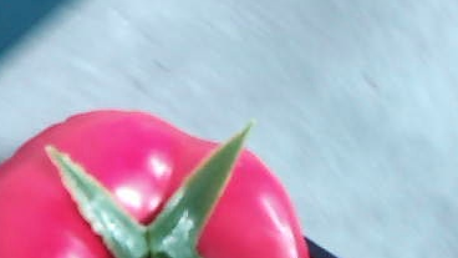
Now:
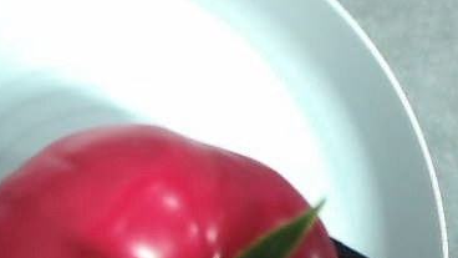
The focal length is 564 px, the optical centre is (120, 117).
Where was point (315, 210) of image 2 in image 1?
moved
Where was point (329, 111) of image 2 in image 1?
hidden
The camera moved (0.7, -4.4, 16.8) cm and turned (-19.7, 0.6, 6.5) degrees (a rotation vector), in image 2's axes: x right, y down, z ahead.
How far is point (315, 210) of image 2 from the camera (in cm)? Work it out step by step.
Match in image 1: it moved, so can't triangulate
Estimated depth ~ 8.4 cm
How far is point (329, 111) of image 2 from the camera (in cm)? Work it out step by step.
Match in image 1: hidden, so can't triangulate
Estimated depth ~ 17.3 cm
